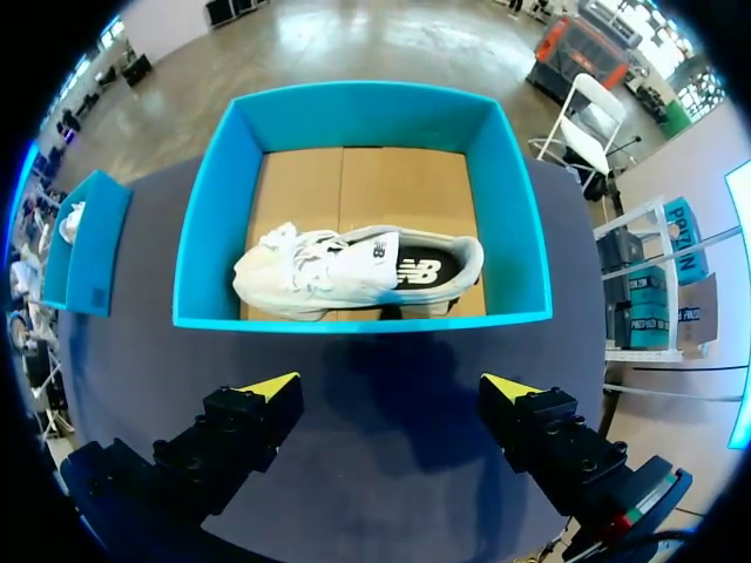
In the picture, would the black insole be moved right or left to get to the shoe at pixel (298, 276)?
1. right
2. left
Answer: 2
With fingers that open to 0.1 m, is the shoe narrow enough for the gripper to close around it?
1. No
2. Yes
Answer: 2
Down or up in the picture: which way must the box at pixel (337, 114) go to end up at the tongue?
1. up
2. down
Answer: 2
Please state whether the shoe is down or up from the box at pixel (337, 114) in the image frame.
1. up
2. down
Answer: 2
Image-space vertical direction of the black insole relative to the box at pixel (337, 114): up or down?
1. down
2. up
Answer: 1
